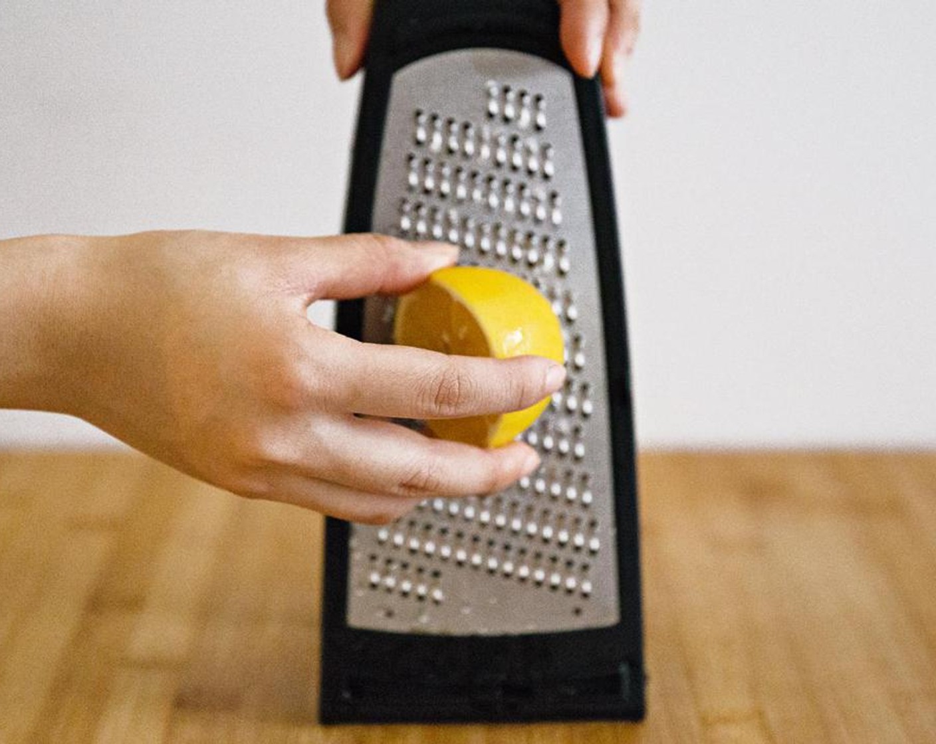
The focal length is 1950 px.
Operator: What gripper opening do I need for the lemon half?
Robot: 2.2 in
